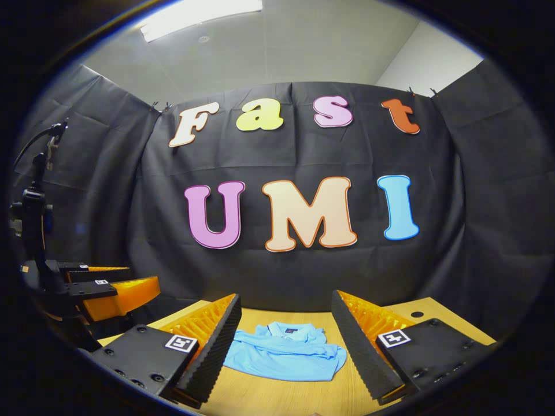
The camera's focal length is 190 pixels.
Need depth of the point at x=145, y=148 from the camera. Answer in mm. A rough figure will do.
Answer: 838 millimetres
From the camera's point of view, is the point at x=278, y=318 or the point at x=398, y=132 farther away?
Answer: the point at x=398, y=132
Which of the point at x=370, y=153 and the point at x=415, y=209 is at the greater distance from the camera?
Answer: the point at x=370, y=153
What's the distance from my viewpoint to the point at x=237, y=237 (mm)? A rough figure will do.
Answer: 723 millimetres
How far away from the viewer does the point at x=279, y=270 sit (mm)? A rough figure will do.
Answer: 695 millimetres
